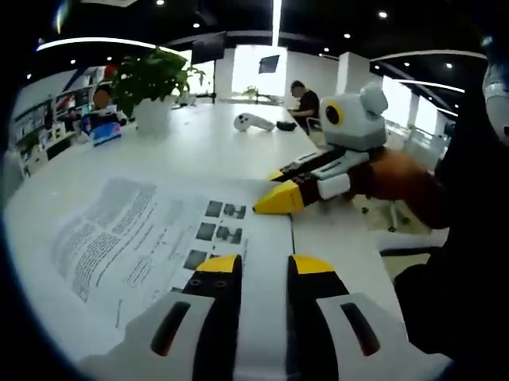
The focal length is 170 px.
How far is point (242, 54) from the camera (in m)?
3.83
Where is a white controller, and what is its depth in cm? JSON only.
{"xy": [246, 119], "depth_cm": 50.9}
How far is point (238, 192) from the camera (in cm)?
19.6
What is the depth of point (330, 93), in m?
4.40
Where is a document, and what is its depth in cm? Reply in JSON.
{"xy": [133, 249], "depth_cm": 10.6}
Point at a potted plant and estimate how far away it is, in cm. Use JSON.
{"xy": [147, 82], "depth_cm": 35.6}
